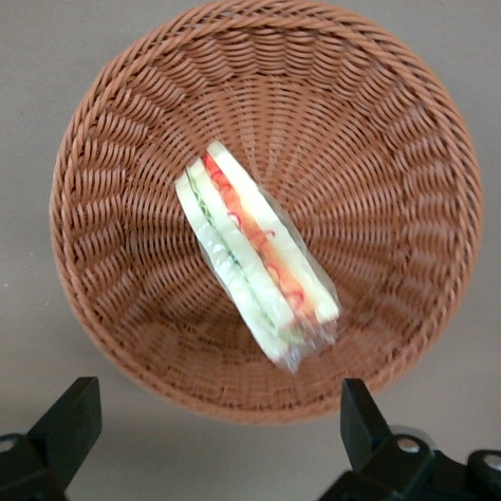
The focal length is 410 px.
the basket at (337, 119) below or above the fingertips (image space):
above
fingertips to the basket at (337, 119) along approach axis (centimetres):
15.9
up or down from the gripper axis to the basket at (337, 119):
up
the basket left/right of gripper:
right
